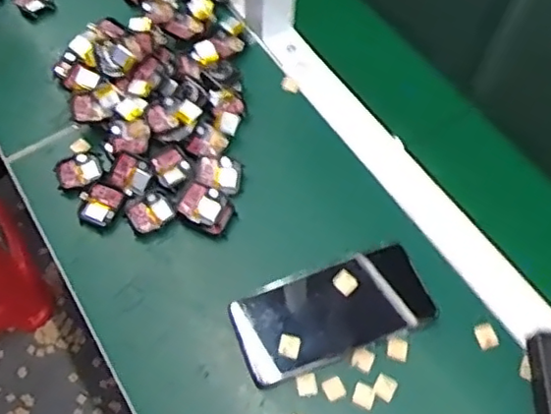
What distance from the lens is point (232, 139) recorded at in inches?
23.80

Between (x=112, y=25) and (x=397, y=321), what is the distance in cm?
43.7

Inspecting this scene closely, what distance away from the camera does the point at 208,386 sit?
50.0 cm

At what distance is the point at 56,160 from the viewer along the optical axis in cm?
59.3

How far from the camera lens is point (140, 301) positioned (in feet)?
1.754

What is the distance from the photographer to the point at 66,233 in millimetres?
556

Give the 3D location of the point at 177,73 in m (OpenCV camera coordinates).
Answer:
(-0.102, -0.139, 0.628)

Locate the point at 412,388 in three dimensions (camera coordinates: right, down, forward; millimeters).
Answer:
(110, 146, 501)

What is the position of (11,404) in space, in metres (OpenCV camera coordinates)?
(-0.525, 0.393, 1.183)

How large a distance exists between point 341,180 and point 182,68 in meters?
0.206

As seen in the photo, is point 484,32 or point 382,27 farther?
point 484,32

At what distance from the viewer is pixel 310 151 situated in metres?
0.605

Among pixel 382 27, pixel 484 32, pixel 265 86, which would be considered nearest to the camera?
pixel 265 86

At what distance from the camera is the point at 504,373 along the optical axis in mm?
507

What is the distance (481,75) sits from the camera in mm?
1089

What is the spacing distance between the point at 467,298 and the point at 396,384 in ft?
0.324

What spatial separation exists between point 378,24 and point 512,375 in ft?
1.320

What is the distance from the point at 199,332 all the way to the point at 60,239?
0.158 meters

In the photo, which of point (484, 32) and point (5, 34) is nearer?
point (5, 34)

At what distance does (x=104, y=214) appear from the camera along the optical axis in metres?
0.567

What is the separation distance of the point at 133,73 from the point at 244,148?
148 mm

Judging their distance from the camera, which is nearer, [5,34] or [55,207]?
[55,207]

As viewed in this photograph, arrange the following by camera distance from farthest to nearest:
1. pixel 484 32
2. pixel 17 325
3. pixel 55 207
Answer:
pixel 17 325
pixel 484 32
pixel 55 207
